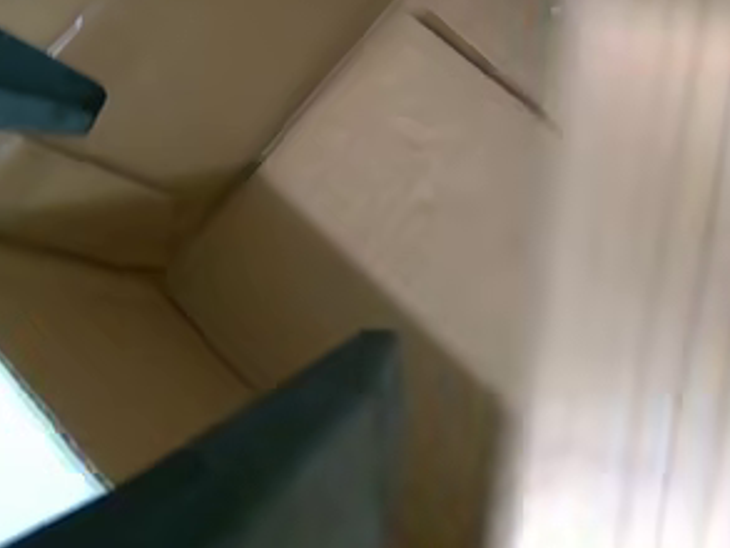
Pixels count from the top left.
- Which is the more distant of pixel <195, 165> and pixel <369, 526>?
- pixel <195, 165>
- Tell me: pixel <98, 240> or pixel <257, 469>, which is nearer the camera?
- pixel <257, 469>
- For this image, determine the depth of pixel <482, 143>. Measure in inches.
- 12.0 in
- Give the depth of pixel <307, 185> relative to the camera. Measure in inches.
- 12.9 in
